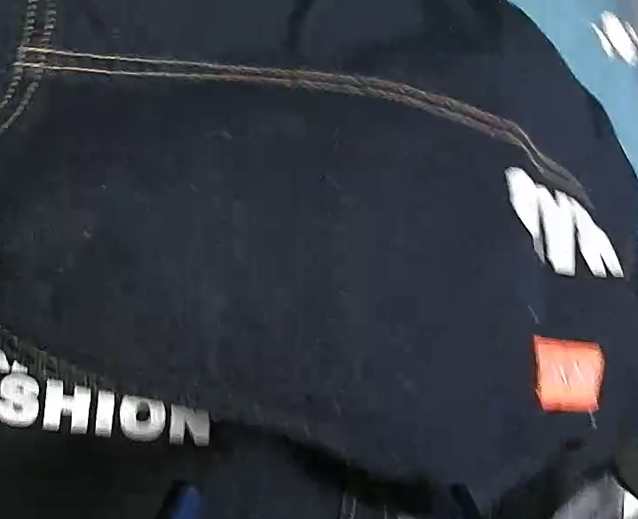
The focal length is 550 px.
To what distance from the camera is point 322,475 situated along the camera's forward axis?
0.606 ft

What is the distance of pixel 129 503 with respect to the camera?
14.9 centimetres

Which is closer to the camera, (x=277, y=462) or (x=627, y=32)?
(x=277, y=462)

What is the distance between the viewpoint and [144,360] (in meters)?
0.14

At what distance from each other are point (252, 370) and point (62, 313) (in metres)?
0.06

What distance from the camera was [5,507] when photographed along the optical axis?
5.08 inches

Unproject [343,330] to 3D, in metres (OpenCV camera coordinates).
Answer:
(0.007, 0.021, 0.161)

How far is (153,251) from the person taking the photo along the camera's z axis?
0.15 metres

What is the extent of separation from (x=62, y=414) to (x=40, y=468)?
0.02 meters

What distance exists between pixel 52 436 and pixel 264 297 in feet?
0.25

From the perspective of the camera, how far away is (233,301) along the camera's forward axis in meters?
0.15

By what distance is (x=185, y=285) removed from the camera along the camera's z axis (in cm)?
14.8

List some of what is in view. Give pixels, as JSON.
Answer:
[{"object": "folded dark navy denim garment", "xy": [229, 210]}]

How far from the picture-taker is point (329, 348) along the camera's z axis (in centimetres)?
15.8

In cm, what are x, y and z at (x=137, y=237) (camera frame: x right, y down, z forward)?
(-5.0, -0.7, 14.6)

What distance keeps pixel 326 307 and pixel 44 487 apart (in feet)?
0.33
